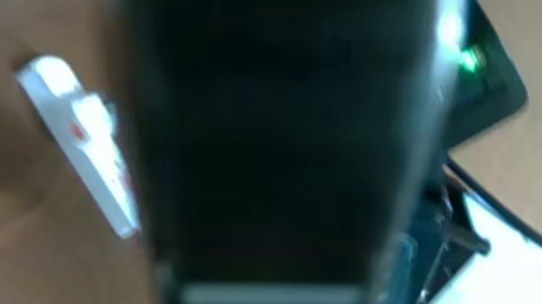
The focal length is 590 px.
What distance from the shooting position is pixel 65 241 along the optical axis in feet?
1.83

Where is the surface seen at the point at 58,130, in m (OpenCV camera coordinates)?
(-0.219, -0.023, 0.599)

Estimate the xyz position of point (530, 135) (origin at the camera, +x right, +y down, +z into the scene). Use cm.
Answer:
(39.7, -2.6, 90.3)

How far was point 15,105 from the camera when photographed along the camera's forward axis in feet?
1.90

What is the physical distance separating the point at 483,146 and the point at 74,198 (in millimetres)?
632

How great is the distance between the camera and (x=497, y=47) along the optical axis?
0.826 ft

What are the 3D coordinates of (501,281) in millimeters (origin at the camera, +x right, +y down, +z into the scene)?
(118, 66, 307)

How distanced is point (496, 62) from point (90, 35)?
61.5 centimetres

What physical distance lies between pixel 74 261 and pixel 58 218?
0.147 ft

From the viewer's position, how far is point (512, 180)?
0.93 metres

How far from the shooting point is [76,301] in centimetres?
53.9

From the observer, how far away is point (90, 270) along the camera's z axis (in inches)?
22.44

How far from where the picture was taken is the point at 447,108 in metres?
0.27

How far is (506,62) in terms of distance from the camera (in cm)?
25.6

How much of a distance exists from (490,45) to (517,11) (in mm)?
685

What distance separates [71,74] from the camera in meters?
0.63
